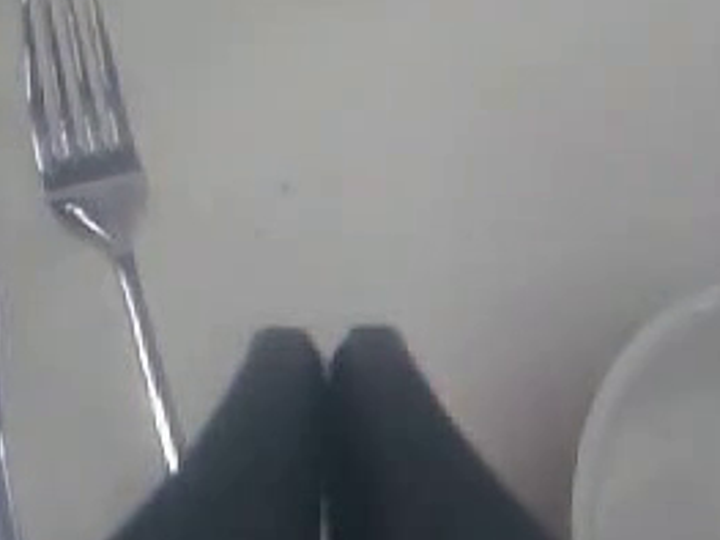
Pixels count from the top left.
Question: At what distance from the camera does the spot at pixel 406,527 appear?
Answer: 8.3 centimeters

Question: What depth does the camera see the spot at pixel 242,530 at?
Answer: 8.2 centimeters

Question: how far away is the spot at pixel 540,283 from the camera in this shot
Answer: 38.2 centimeters

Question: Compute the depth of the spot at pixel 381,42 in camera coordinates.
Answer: 39.2 centimeters

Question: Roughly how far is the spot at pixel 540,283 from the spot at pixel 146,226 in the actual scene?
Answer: 11.2 centimeters

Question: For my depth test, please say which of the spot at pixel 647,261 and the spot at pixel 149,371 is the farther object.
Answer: the spot at pixel 647,261

